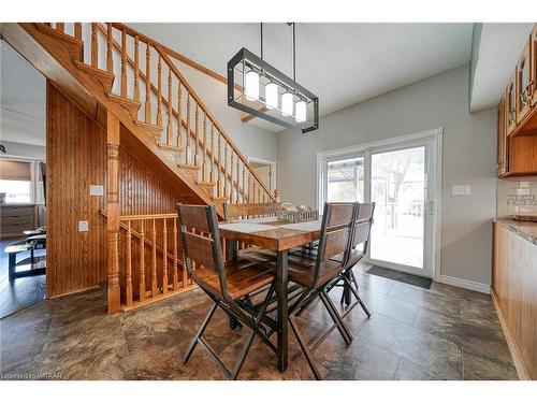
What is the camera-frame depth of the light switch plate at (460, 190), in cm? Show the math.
Edge pixels: (451, 189), (471, 189)
Real span across the view ~ 24.2 cm
Apparent span = 471 - 451 = 20 px
Focal length ~ 200 px
Depth = focal length * real span / apparent span = 200 * 24.2 / 20 = 242.0 cm
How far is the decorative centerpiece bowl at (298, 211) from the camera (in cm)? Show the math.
Edge pixels: (279, 211), (318, 216)
Real span across the view ~ 37.6 cm
Apparent span = sqrt((318 - 279)**2 + (216 - 211)**2) = 39 px
Depth = focal length * real span / apparent span = 200 * 37.6 / 39 = 192.8 cm
